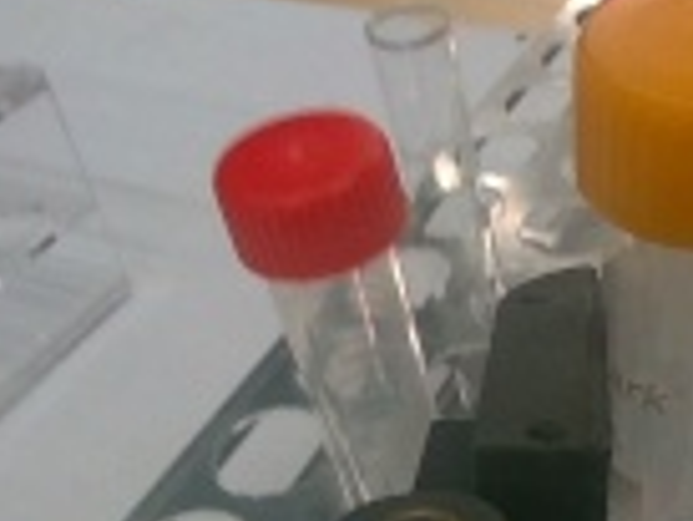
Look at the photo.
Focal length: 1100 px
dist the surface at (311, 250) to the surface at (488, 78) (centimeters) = 30.9
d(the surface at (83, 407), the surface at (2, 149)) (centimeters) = 7.1
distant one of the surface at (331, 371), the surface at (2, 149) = surface at (2, 149)
